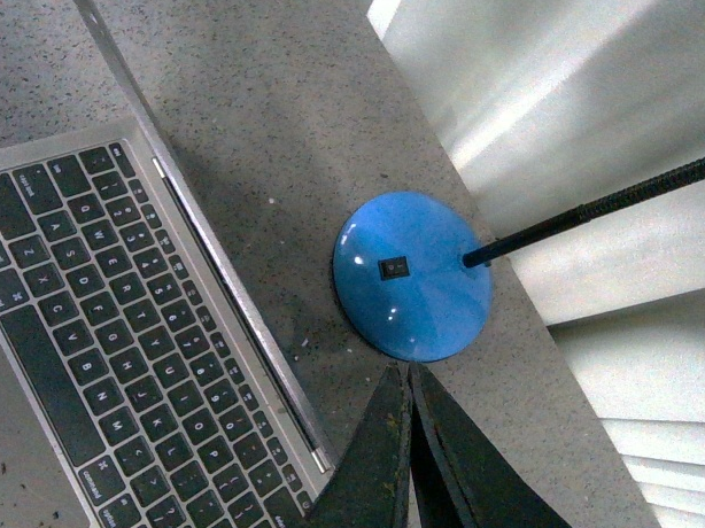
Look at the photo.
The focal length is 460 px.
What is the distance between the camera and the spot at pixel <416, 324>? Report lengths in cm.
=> about 33.8 centimetres
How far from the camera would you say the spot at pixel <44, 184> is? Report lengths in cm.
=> about 28.0 centimetres
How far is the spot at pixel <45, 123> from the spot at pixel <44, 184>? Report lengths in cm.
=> about 4.8 centimetres
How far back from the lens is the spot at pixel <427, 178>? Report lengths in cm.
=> about 41.1 centimetres
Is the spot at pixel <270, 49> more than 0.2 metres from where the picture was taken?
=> yes
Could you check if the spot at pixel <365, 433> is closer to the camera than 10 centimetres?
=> yes
